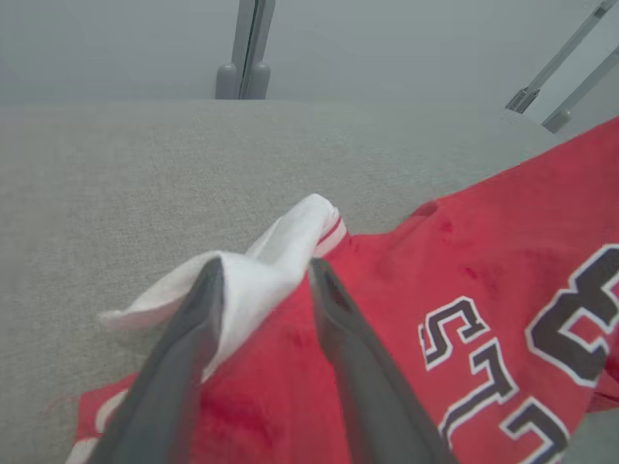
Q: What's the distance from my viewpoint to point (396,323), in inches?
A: 6.8 inches
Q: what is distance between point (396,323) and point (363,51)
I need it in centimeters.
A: 72.0 centimeters
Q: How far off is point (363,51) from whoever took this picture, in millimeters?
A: 724 millimeters
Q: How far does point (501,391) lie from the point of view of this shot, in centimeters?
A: 15.7 centimeters
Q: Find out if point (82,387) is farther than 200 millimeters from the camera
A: nope
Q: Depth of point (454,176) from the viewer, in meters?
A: 0.340 meters
